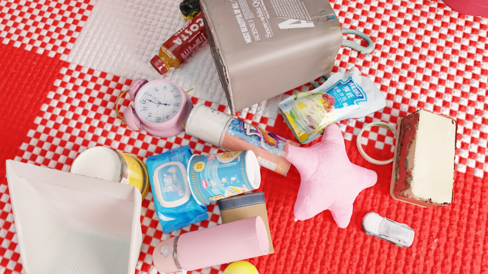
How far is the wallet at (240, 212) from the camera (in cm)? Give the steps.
Edges: (257, 192), (268, 254)
Physical size ≈ 11.7 cm
Size in pixels = sqrt((268 - 257)^2 + (254 - 192)^2) = 63 px
Focal length ≈ 350 px
Distance = focal length * physical size / size in pixels = 350 * 11.7 / 63 = 65.0 cm
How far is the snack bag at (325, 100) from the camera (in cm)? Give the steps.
Edges: (286, 124), (374, 83)
Physical size ≈ 19.1 cm
Size in pixels = sqrt((374 - 286)^2 + (124 - 83)^2) = 97 px
Distance = focal length * physical size / size in pixels = 350 * 19.1 / 97 = 68.9 cm
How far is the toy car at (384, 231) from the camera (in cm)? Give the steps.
Edges: (362, 220), (413, 239)
Physical size ≈ 9.8 cm
Size in pixels = sqrt((413 - 362)^2 + (239 - 220)^2) = 54 px
Distance = focal length * physical size / size in pixels = 350 * 9.8 / 54 = 63.5 cm
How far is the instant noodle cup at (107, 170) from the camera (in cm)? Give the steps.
Edges: (75, 158), (149, 187)
Physical size ≈ 14.8 cm
Size in pixels = sqrt((149 - 75)^2 + (187 - 158)^2) = 79 px
Distance = focal length * physical size / size in pixels = 350 * 14.8 / 79 = 65.6 cm
